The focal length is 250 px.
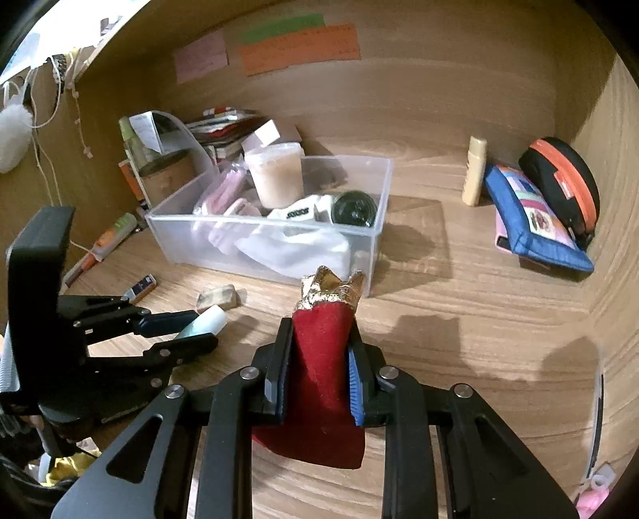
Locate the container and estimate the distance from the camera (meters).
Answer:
(374, 236), 0.160 meters

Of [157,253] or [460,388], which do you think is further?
[157,253]

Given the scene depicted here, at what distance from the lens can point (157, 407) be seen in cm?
5.7

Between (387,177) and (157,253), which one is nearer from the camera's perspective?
(387,177)

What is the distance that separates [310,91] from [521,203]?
1.116ft

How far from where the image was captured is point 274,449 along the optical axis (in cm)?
7.8

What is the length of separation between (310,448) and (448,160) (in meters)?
0.397

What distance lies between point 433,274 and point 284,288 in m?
0.144

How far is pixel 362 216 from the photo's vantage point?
0.200 meters

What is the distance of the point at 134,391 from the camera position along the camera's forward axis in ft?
0.325

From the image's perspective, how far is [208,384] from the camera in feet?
0.539

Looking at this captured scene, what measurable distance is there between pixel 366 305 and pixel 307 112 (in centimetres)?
32.7

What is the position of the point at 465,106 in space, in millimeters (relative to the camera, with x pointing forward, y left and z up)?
(251, -218, 232)

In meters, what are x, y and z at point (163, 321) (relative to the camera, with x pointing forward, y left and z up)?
(0.165, 0.119, -0.043)

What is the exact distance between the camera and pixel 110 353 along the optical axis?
0.612 feet

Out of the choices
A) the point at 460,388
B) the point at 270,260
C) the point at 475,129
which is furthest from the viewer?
the point at 475,129

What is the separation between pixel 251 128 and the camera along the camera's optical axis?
0.368 m

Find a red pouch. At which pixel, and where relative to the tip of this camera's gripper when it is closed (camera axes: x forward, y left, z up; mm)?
(319, 383), offset (-47, -1, -5)

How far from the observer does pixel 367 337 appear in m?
0.182
